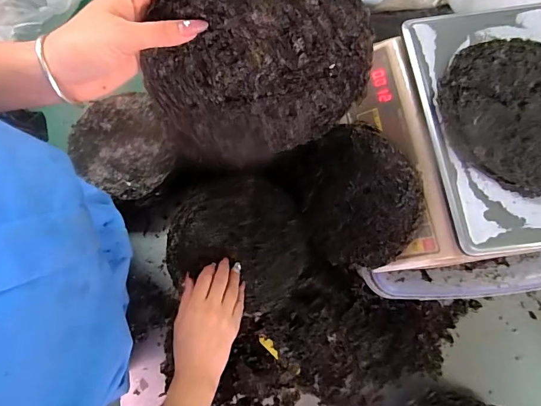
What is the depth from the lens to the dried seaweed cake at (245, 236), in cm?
58.4
